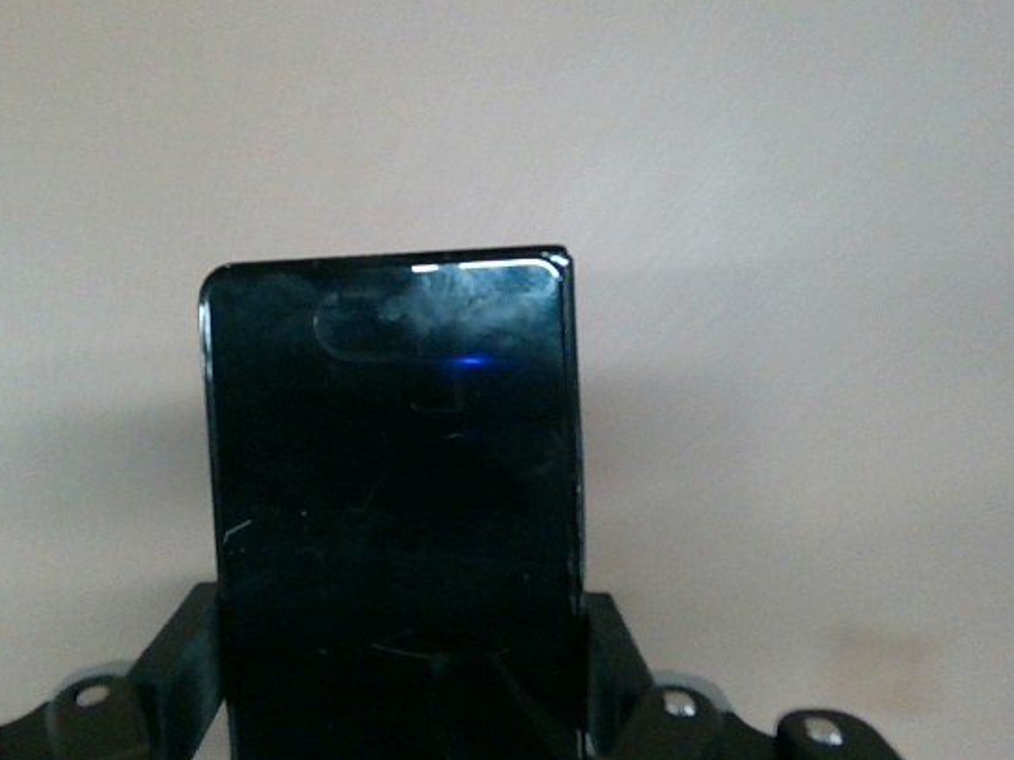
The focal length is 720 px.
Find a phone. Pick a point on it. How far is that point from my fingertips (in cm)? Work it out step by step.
Where the fingertips would meet: pixel (410, 613), depth ≈ 16.4 cm
Phone: pixel (392, 393), depth ≈ 13.3 cm
Ahead = object depth − fingertip depth = 13.3 − 16.4 = -3.1 cm
Right of the fingertips ≈ -0.1 cm
Down from the fingertips ≈ -5.2 cm
Straight-line distance = √(ahead² + right² + down²) = √((-3.1)² + (-0.1)² + (-5.2)²) = 6.1 cm
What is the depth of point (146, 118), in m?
0.205
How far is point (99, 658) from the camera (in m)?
0.211
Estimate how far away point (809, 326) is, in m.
0.197
